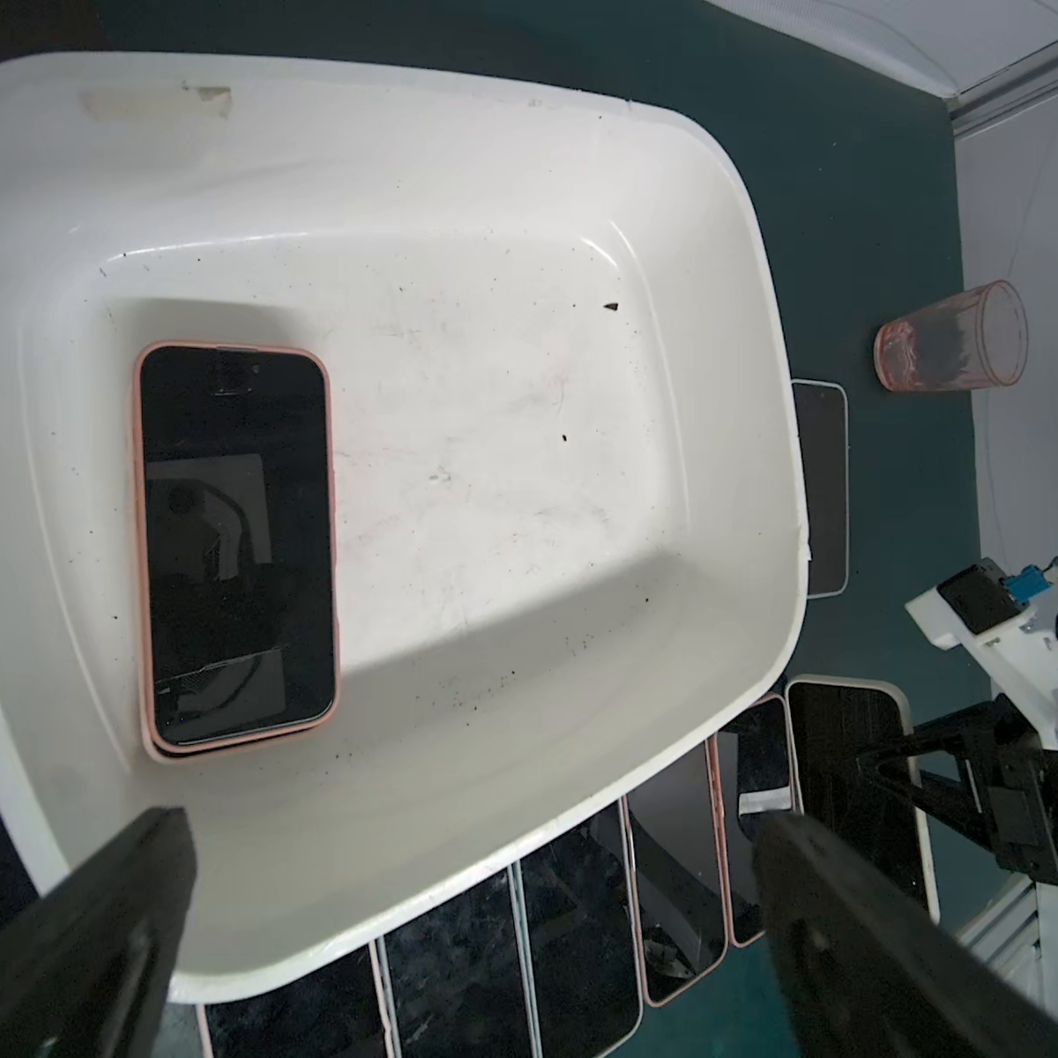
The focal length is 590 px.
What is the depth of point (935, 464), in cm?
53.7
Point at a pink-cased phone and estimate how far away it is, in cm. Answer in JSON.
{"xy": [238, 540], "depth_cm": 23.4}
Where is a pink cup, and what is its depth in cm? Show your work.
Pixel: (948, 340)
Edges: (945, 298), (956, 390)
Apparent size = sqrt((956 - 945)^2 + (390 - 298)^2) = 93 px
True size: about 6.5 cm
Distance from the camera = focal length * true size / apparent size = 590 * 6.5 / 93 = 41.2 cm
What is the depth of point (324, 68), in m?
0.199
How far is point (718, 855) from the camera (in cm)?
39.1
